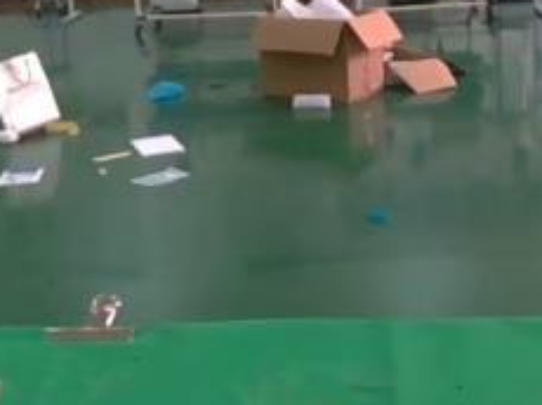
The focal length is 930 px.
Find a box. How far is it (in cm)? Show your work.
Location: (309, 55)
Opposite edges: (260, 57), (382, 57)
Size in pixels = 382 − 260 = 122 px
Actual size ≈ 58.7 cm
Depth = focal length × actual size ÷ size in pixels = 930 × 58.7 ÷ 122 = 447.5 cm
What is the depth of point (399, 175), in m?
3.715
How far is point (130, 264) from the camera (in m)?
2.953
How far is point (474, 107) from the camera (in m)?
4.633
